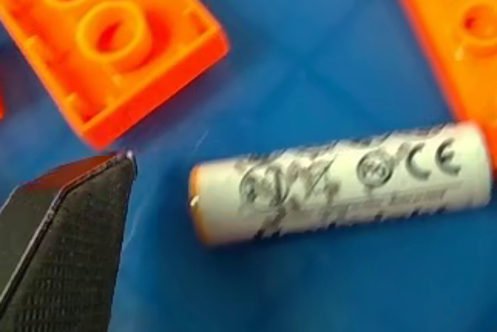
Measure longest side of the battery. Use inches. Digits only.
=> 1.9
Determine whether the battery is narrower than 1 in. Return a boolean.
=> True
the depth at the battery (inches)? Digits only.
=> 3.8
